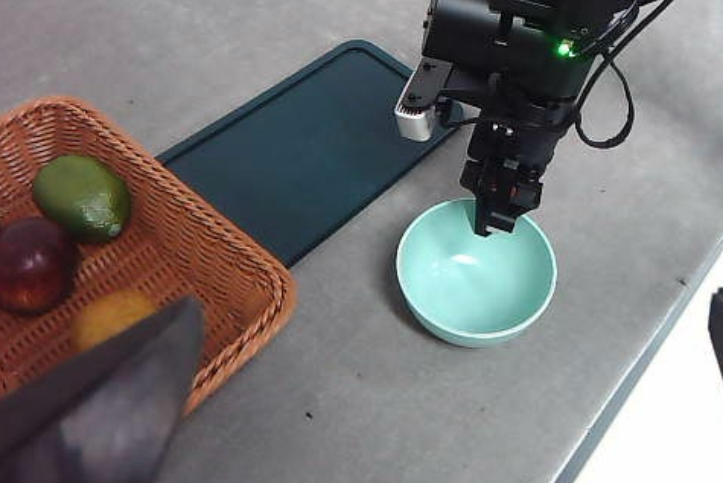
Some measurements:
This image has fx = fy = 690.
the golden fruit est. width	5.1 centimeters
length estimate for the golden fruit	7.4 centimeters
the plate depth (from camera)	64.2 centimeters
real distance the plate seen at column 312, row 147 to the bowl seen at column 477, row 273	19.9 centimeters
